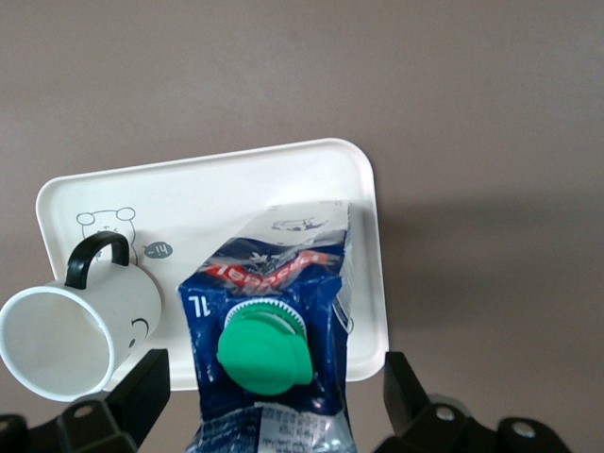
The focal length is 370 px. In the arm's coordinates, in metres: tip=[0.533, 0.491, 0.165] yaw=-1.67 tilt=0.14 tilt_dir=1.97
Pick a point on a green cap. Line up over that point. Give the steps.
Green cap: at (262, 348)
Going straight down, the gripper lands at: (280, 360)
Error right in the image ≈ 0.001 m
Error up in the image ≈ 0.025 m
Image right, in the arm's axes = (cos(yaw), sin(yaw)) = (cos(-1.67), sin(-1.67)) = (-0.099, -0.995)
Image up, in the arm's axes = (-sin(yaw), cos(yaw)) = (0.995, -0.099)
Move = error right · image right + error up · image up = 0.001 · (-0.099, -0.995) + 0.025 · (0.995, -0.099) = (0.025, -0.003) m
Target = tip + move = (0.533, 0.491) + (0.025, -0.003) = (0.558, 0.488) m
Distance to move = √(0.025² + (-0.003)²) = 0.025 m
Lined up before the move (within 0.02 m)? 0.025 ≥ 0.02, so no
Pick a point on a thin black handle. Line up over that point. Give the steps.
Thin black handle: at (82, 255)
Going straight down, the gripper lands at: (280, 360)
Error right in the image ≈ -0.163 m
Error up in the image ≈ 0.022 m
Image right, in the arm's axes = (cos(yaw), sin(yaw)) = (cos(-1.67), sin(-1.67)) = (-0.099, -0.995)
Image up, in the arm's axes = (-sin(yaw), cos(yaw)) = (0.995, -0.099)
Move = error right · image right + error up · image up = -0.163 · (-0.099, -0.995) + 0.022 · (0.995, -0.099) = (0.038, 0.160) m
Target = tip + move = (0.533, 0.491) + (0.038, 0.160) = (0.571, 0.651) m
Distance to move = √(0.038² + 0.160²) = 0.164 m
Lined up before the move (within 0.02 m)? 0.164 ≥ 0.02, so no
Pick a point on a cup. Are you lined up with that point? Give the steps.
Cup: at (68, 332)
Going straight down, the gripper lands at: (280, 360)
Error right in the image ≈ -0.214 m
Error up in the image ≈ -0.059 m (measured in the arm's xy plane; from this camera angle, the point appears above the landing spot)
Image right, in the arm's axes = (cos(yaw), sin(yaw)) = (cos(-1.67), sin(-1.67)) = (-0.099, -0.995)
Image up, in the arm's axes = (-sin(yaw), cos(yaw)) = (0.995, -0.099)
Move = error right · image right + error up · image up = -0.214 · (-0.099, -0.995) + (-0.059) · (0.995, -0.099) = (-0.038, 0.219) m
Target = tip + move = (0.533, 0.491) + (-0.038, 0.219) = (0.495, 0.710) m
Distance to move = √((-0.038)² + 0.219²) = 0.222 m
Lined up (within 0.02 m)? 0.222 ≥ 0.02, so no
